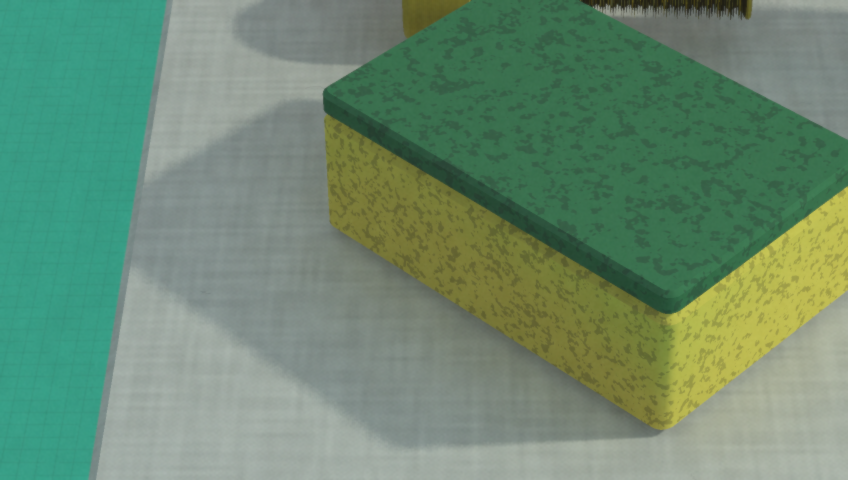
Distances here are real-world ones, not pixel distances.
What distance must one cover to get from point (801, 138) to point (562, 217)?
0.056 meters

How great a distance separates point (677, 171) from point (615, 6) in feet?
0.331

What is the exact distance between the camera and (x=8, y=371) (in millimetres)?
1737

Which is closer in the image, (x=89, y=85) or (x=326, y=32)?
(x=326, y=32)

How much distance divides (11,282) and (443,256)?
4.346 ft

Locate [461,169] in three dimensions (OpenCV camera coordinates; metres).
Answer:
(0.008, -0.014, 0.505)

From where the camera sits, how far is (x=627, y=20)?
611mm

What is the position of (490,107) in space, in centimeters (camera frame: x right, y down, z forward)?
(1.4, -2.8, 52.1)

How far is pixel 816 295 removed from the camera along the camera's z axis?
0.518m

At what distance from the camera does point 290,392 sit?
1.673ft

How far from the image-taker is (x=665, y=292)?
0.475 meters

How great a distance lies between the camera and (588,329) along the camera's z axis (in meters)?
0.497

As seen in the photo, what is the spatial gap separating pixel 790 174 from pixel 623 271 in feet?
0.150

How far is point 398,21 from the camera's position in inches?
24.09

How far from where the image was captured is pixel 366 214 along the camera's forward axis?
53.6 centimetres

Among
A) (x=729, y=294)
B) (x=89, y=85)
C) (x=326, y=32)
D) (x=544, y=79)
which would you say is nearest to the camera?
(x=729, y=294)

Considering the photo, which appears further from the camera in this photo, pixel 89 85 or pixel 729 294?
pixel 89 85

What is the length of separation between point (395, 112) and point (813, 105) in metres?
0.116

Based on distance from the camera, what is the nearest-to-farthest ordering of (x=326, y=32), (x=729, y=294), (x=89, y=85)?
(x=729, y=294) < (x=326, y=32) < (x=89, y=85)

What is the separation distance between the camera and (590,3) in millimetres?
594

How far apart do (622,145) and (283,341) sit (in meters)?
0.082

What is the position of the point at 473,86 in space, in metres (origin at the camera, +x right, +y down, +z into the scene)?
(0.010, -0.033, 0.526)
